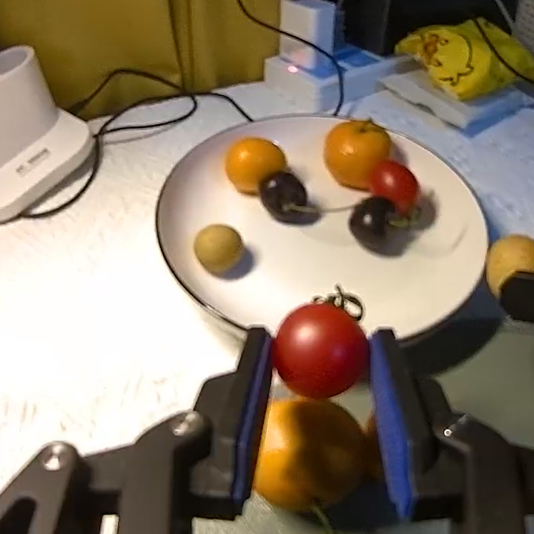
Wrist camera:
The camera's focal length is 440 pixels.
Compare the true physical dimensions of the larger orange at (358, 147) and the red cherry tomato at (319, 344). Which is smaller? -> The red cherry tomato.
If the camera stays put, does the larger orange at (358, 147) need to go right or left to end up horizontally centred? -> Left.
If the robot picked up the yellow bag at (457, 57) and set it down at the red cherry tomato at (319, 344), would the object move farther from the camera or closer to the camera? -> Closer.
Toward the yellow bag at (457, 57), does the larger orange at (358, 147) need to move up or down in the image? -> Up.
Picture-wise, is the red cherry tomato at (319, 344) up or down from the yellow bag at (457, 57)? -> Down.
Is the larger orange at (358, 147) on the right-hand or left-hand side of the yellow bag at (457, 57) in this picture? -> Left.
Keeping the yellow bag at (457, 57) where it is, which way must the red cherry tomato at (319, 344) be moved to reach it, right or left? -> Right.
